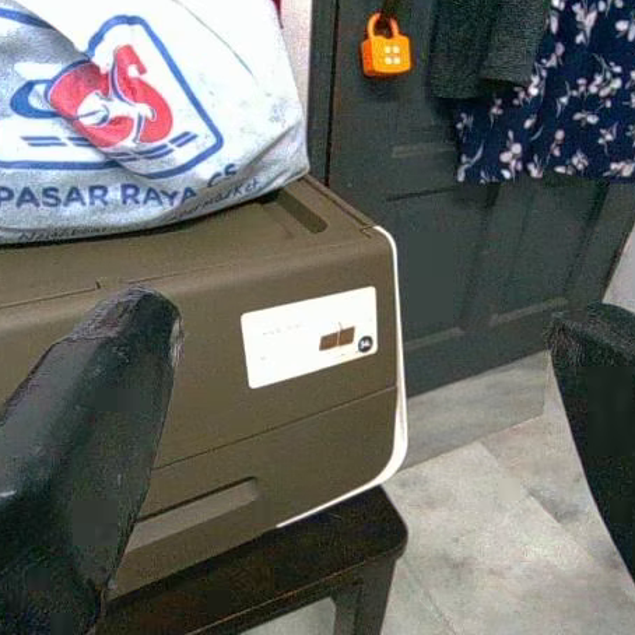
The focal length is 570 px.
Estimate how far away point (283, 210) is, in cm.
45.0
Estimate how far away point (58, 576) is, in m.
0.060
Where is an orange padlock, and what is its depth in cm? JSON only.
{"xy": [385, 55], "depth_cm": 75.6}
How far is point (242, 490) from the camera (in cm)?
37.3
